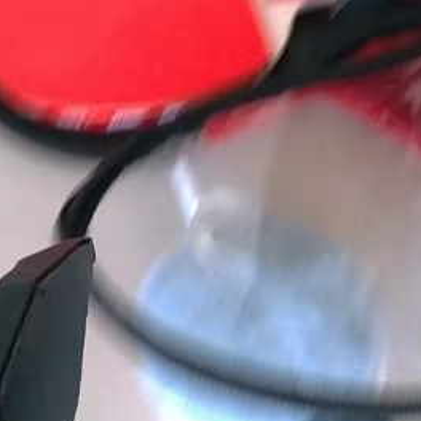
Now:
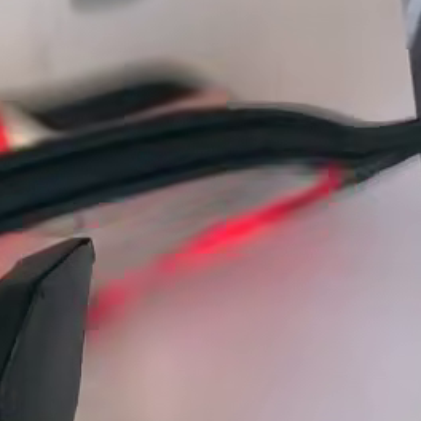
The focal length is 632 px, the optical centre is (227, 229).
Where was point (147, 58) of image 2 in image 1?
out of view
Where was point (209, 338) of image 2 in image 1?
[397, 147]
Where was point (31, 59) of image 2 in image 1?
out of view
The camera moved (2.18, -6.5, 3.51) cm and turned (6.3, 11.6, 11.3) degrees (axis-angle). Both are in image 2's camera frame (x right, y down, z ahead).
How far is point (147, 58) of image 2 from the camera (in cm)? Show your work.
Same point in image 1: out of view, so can't triangulate
Depth ≈ 41.7 cm
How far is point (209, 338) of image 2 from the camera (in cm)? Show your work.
Same point in image 1: (397, 147)
Lens distortion: small
Without the rotation = (397, 147) rotated by (-6.3, -11.6, -11.3) degrees = (253, 200)
Shift in y = 200 - 338 = -138 px
Pixels from centre = 200 - 229 = -29 px
Depth = (focal length * move down - pixels from centre * move ahead) / shift = (632 * (-6.5) - (-29) * 3.51) / (-138) = (-4108 - (-101.79)) / (-138) = -4006.21 / (-138) = 29.0 cm
